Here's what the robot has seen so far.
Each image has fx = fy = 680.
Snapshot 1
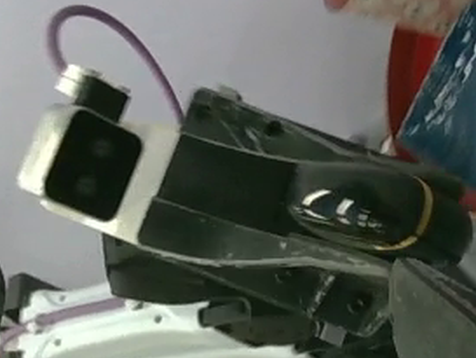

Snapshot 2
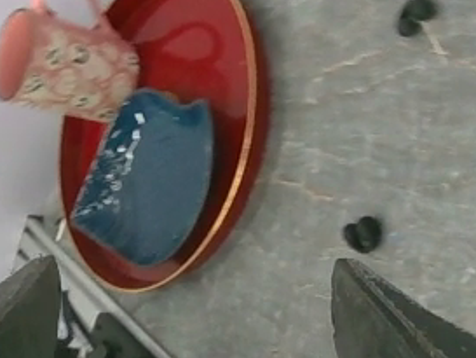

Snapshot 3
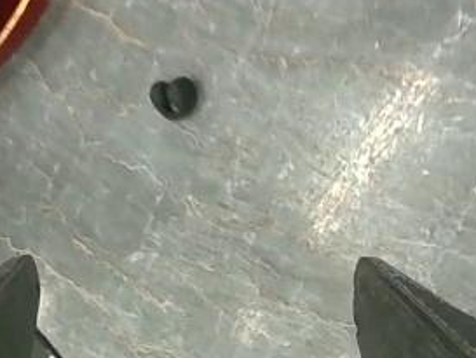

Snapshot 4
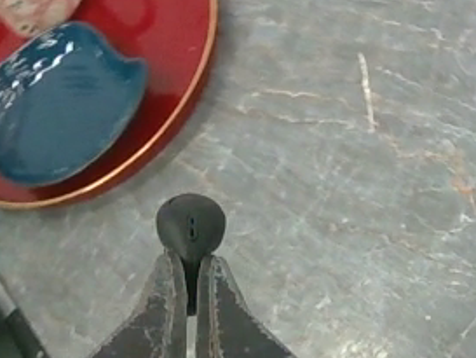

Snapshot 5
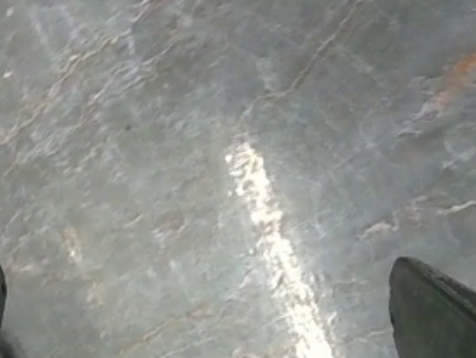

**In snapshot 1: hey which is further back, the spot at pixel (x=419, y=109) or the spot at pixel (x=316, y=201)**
spot at pixel (x=419, y=109)

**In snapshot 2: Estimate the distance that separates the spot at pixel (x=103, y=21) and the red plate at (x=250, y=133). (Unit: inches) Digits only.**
9.3

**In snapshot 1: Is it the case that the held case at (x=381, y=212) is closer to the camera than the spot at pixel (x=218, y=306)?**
Yep.

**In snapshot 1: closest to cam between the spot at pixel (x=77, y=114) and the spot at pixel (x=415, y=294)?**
spot at pixel (x=415, y=294)

